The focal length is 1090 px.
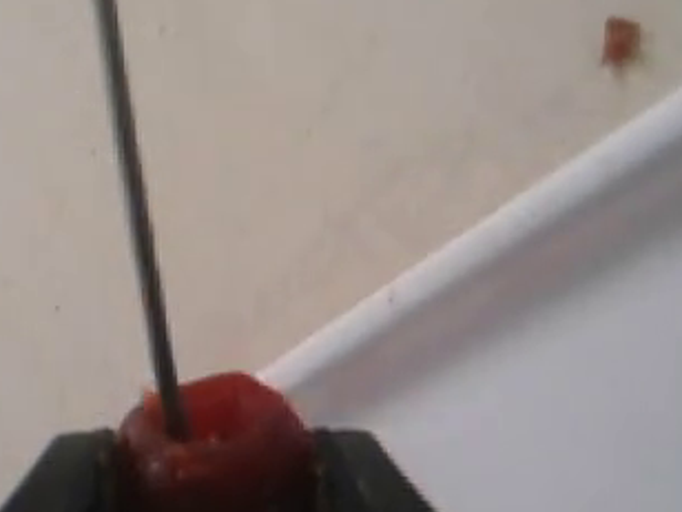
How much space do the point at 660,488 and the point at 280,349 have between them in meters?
0.086

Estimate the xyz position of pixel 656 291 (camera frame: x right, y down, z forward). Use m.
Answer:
(0.055, 0.006, 0.200)

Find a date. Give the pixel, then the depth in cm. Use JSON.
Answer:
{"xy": [211, 504], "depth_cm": 11.4}

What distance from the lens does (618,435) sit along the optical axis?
211mm

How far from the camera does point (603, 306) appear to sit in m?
0.205

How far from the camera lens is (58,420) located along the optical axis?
30.5cm

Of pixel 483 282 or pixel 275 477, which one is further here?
pixel 483 282

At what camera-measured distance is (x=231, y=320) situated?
0.259m

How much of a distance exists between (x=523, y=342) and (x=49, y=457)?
0.404ft

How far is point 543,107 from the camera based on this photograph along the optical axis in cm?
20.6

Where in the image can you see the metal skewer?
(127, 138)

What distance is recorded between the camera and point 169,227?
26.3 centimetres

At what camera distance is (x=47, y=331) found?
11.75 inches

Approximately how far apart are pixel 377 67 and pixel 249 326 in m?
0.071

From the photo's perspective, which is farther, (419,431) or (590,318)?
(419,431)

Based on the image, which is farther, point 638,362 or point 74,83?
point 74,83

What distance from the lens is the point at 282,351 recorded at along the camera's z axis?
0.829ft

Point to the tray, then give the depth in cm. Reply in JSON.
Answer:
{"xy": [658, 470], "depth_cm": 20.9}

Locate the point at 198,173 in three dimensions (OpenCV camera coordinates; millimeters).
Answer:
(-34, -19, 254)

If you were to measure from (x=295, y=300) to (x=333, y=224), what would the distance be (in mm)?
22
